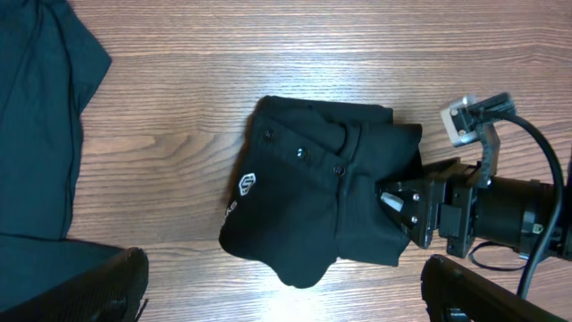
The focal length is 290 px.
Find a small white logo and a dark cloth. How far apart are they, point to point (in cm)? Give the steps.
Small white logo: pixel (247, 182), depth ~ 29.7 cm
Dark cloth: pixel (326, 148), depth ~ 28.4 cm
Difference in the image plane ~ 8.7 cm
Depth difference = 29.7 - 28.4 = 1.3 cm
Straight-line distance = sqrt(difference in the image plane**2 + depth difference**2) = sqrt(8.7**2 + 1.3**2) = 8.8 cm
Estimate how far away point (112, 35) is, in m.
0.308
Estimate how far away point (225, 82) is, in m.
0.328
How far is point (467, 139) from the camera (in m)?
0.239
